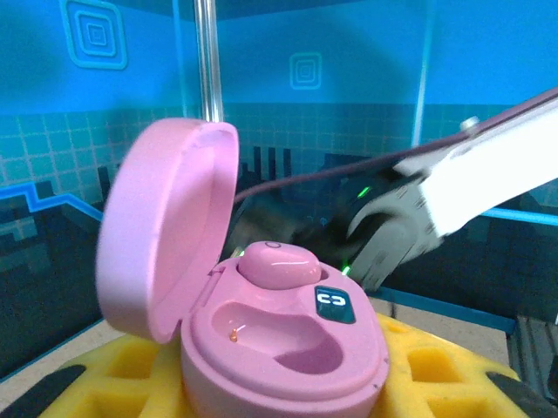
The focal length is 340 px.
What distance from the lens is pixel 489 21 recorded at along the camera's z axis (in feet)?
1.84

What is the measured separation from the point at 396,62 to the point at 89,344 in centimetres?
77.9

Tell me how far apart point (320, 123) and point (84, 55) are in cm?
47.6

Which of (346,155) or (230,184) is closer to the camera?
(230,184)

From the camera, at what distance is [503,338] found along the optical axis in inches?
23.92

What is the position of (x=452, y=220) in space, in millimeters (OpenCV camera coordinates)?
(129, 9, 250)

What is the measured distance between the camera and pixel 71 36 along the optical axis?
0.58 metres

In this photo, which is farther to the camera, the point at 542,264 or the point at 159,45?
the point at 159,45

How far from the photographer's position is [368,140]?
28.28 inches

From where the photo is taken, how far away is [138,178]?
4.6 cm

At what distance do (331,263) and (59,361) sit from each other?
0.57m

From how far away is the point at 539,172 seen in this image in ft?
0.81

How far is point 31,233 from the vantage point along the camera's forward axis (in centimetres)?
56.7

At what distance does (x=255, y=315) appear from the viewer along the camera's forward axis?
0.07m

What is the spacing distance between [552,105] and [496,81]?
403mm

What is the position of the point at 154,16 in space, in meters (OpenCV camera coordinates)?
(-0.263, -0.406, 0.712)

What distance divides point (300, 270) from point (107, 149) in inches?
27.18

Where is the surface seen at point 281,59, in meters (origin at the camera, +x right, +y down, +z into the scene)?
(0.005, -0.335, 0.760)

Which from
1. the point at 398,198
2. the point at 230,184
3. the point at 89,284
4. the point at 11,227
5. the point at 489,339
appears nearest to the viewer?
the point at 230,184

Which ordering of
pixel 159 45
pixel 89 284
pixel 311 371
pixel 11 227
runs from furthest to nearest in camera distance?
pixel 159 45 → pixel 89 284 → pixel 11 227 → pixel 311 371

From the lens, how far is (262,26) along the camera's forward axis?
75.7 cm

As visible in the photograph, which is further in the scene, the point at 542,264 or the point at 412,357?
the point at 542,264

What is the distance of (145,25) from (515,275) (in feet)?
2.93
